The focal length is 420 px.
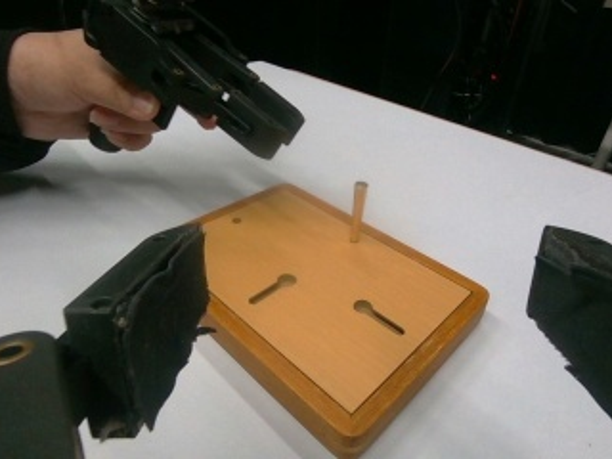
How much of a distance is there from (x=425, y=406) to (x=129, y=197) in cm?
26.9

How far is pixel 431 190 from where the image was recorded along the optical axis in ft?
1.201

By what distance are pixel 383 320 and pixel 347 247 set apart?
0.061 metres

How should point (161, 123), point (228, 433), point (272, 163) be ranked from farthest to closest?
point (272, 163), point (161, 123), point (228, 433)

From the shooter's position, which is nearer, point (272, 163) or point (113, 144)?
point (113, 144)

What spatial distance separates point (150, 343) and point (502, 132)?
6.381ft

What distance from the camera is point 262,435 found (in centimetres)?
18.0

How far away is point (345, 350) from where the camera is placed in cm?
19.2

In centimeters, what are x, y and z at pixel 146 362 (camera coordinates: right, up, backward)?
(-2.6, -2.2, -7.0)

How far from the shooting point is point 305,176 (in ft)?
1.241

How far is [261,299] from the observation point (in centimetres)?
21.9

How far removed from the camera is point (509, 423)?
18.5 cm

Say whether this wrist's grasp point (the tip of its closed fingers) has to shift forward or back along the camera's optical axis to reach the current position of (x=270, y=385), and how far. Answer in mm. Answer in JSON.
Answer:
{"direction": "forward", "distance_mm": 77}

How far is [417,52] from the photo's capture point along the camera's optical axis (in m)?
1.737

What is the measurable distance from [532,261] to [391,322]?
0.142 m

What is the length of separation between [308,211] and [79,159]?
0.780 ft

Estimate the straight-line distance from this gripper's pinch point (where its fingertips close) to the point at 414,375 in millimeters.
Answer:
95

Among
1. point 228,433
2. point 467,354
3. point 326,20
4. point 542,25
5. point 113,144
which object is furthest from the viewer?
point 326,20

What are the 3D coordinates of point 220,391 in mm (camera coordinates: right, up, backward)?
(-40, -76, -198)

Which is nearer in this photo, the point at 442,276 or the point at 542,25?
the point at 442,276

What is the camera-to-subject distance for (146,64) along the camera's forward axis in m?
0.234

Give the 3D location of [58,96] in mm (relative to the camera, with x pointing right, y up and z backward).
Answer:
(-162, 87, -279)

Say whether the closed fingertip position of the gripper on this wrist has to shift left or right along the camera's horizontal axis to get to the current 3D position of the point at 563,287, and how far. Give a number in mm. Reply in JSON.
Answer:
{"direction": "right", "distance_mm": 37}

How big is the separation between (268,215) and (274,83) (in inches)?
15.64

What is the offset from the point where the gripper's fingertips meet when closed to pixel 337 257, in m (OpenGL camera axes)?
(0.005, -0.010, -0.137)

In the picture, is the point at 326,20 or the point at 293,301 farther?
the point at 326,20

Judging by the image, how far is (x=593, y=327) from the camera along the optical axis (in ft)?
0.241
